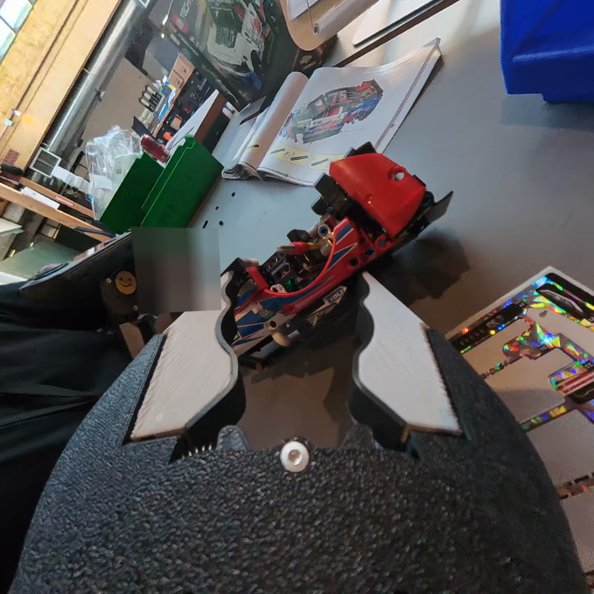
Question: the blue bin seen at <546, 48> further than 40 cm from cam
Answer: No

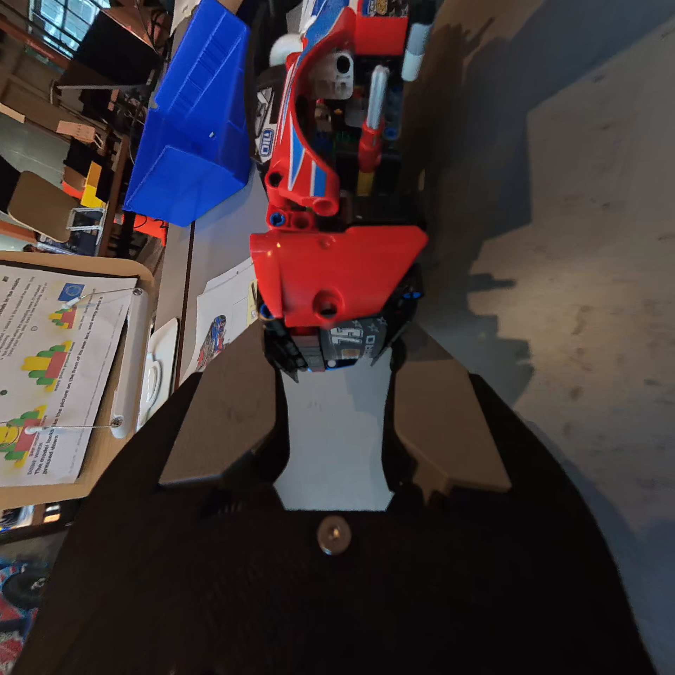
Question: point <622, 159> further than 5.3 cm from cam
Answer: Yes

